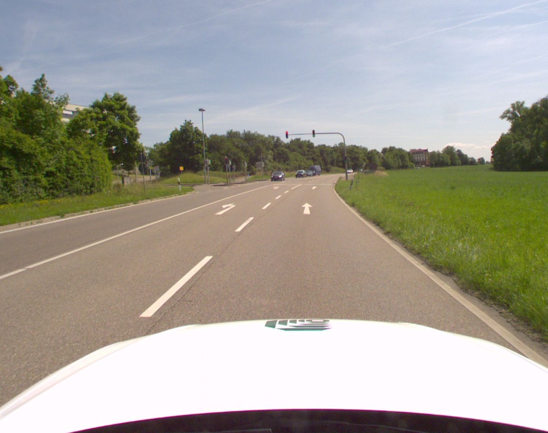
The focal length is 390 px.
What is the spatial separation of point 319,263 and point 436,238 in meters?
2.32

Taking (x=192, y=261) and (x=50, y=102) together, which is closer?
(x=192, y=261)

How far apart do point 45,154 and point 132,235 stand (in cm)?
1971

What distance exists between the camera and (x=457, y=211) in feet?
41.0

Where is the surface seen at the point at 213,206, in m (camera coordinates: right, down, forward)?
(-2.69, -0.48, 17.88)

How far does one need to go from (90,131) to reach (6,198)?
15.1 metres

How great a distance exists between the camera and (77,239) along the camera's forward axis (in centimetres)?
973

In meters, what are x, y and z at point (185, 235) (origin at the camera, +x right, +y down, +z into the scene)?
(-2.13, 0.42, 9.90)

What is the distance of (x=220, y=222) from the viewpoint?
12.3 m

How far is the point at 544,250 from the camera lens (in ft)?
20.4

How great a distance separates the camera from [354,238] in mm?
9139

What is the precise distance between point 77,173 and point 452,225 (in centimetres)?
2706

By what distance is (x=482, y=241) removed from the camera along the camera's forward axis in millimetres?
7088

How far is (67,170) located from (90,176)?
2.56 metres

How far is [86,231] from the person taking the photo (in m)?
11.1

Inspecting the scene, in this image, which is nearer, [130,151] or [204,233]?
[204,233]

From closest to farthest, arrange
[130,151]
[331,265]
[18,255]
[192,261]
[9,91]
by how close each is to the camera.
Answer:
[331,265], [192,261], [18,255], [9,91], [130,151]

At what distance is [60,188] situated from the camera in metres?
27.1

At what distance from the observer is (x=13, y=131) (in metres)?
22.7

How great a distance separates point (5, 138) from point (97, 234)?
51.4 ft

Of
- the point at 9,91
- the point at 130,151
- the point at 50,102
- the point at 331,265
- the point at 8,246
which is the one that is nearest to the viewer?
the point at 331,265

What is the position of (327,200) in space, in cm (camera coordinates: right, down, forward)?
(289, -92, 2091)

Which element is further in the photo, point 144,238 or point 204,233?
point 204,233
